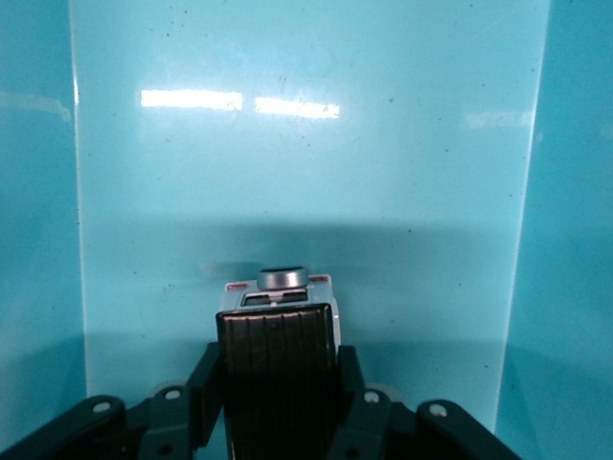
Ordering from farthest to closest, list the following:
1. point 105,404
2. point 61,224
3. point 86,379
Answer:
point 86,379 → point 61,224 → point 105,404

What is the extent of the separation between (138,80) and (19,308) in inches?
4.28

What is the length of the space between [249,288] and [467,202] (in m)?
0.12

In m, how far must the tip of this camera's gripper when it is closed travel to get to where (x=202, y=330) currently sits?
0.05

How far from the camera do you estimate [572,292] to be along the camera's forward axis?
15.9cm

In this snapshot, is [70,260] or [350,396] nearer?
[350,396]

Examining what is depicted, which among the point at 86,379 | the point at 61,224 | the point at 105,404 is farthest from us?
the point at 86,379

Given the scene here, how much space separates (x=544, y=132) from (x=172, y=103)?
0.588ft

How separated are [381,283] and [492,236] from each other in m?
0.06

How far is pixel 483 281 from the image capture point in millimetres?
197

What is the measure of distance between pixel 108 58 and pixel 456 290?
20.5 cm

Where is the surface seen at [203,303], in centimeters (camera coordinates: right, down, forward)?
(-5.3, 3.6, 18.8)

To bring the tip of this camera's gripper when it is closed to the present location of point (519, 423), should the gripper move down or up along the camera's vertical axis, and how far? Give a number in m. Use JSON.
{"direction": "down", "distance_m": 0.039}

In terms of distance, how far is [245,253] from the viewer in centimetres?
18.6

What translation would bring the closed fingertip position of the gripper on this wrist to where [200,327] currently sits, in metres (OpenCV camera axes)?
(-0.045, -0.011, 0.025)

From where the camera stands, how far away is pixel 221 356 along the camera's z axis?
0.14 metres

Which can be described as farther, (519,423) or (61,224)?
(519,423)

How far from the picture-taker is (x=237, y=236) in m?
0.18

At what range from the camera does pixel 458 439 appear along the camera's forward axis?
9.5cm

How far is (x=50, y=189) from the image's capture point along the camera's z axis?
15.7 cm

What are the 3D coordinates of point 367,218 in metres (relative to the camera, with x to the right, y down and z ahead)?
(0.030, -0.007, 0.188)

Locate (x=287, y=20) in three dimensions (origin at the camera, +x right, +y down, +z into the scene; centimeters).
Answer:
(-1.0, -9.8, 17.2)

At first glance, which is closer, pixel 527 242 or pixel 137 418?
pixel 137 418

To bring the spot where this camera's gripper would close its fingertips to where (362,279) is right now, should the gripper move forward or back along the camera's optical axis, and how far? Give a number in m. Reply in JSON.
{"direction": "forward", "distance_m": 0.029}

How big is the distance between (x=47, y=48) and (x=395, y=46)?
0.498ft

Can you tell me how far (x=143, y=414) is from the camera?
11.2 centimetres

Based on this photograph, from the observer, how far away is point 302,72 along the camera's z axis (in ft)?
0.58
